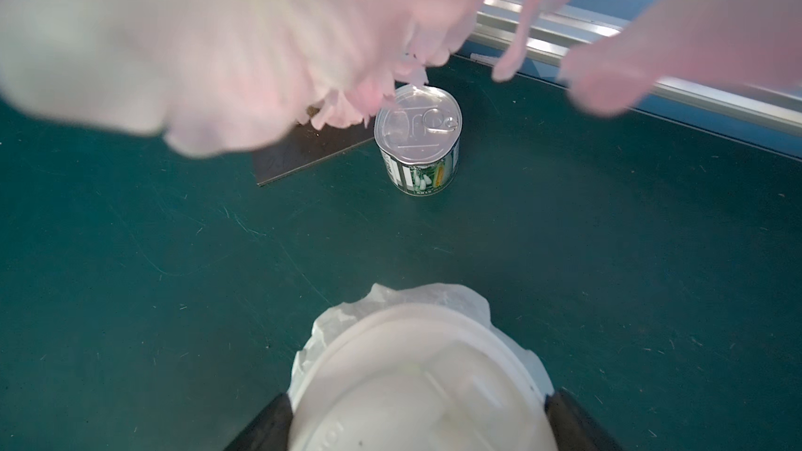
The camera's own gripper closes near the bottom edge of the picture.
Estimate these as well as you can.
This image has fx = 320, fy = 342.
[request] How far does the arm still need to advance before the fingertips are even with the small can?
[reply] 22.9 cm
[request] fingers to the lid at x=424, y=445 how far
[reply] 1.3 cm
[request] Give the vertical distance between the gripper's pointing direction and the small can in the hand-mounted camera view.
[reply] Up by 4.8 cm
